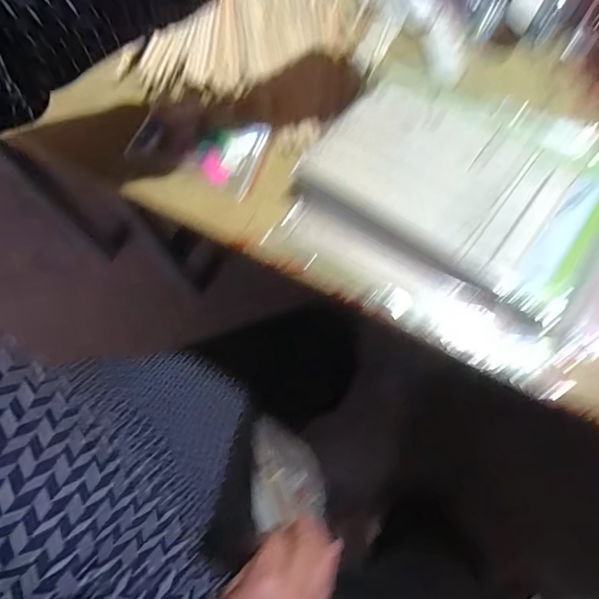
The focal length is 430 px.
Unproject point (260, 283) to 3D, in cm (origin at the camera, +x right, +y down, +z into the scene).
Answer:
(-10.1, -4.2, 113.9)

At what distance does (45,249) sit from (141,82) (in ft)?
2.303

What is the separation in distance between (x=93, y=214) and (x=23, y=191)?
128 mm

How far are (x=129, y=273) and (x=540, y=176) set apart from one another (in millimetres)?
969

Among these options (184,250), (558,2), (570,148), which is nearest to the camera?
(570,148)

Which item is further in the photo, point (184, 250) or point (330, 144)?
point (184, 250)

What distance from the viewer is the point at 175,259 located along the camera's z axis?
1.075 m

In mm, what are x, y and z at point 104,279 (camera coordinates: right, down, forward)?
(-472, -48, 1067)

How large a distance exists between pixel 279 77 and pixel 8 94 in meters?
0.219

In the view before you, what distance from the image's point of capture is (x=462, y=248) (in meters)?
0.296

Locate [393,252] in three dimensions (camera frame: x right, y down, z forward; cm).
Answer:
(7.0, -3.4, 31.3)

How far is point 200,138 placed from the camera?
374 mm

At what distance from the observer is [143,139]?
0.378m

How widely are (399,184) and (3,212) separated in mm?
878

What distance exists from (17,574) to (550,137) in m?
0.422

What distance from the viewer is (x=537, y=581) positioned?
0.524 m

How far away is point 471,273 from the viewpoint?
11.58 inches

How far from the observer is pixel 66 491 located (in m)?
0.181

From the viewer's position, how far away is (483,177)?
320 millimetres

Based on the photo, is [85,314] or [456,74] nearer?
[456,74]

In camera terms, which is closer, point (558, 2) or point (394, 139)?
point (394, 139)

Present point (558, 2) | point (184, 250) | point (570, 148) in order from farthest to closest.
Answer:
point (184, 250) > point (558, 2) > point (570, 148)

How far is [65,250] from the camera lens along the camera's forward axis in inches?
39.37
